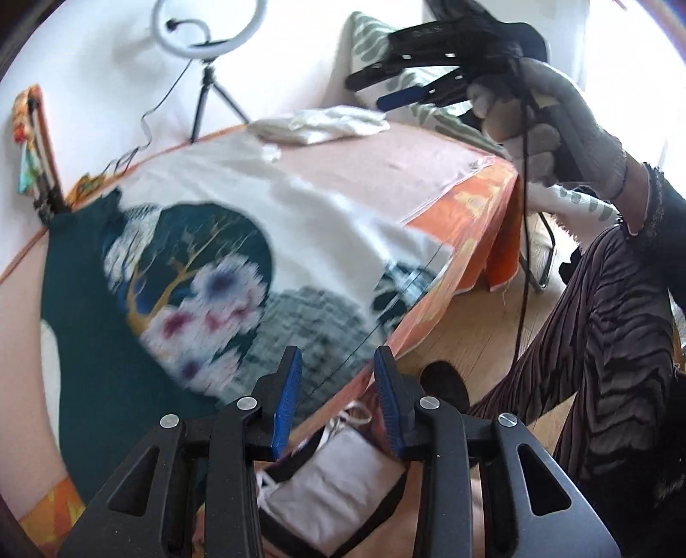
Guess how far point (500, 265) is from the lens. Use cm. Digits only. 60.2
How much distance lies between point (209, 284) and the table cover @ (467, 223), point to point? Use cm. Digits only. 25.0
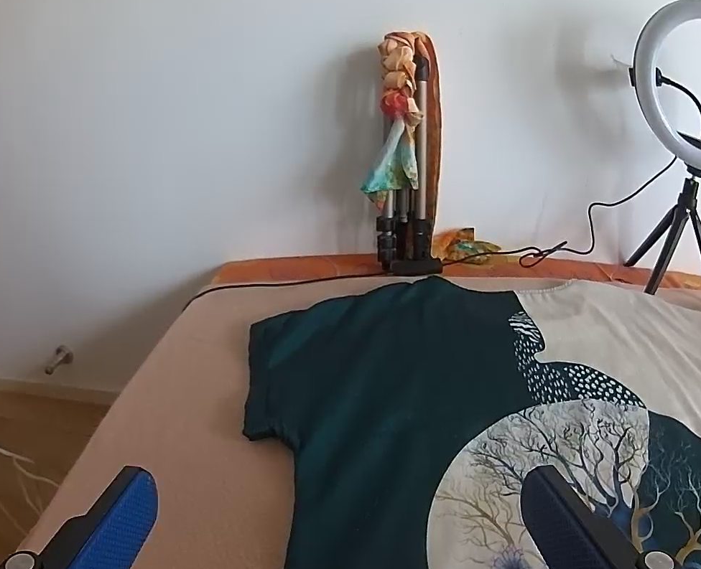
Guess how far point (485, 289) is from the lens. Use cm. Digits only. 55.3
How much distance lies between the peach-covered bed @ (176, 440) and the T-shirt @ (391, 440), point to point? Use cm. Digits only. 17.6
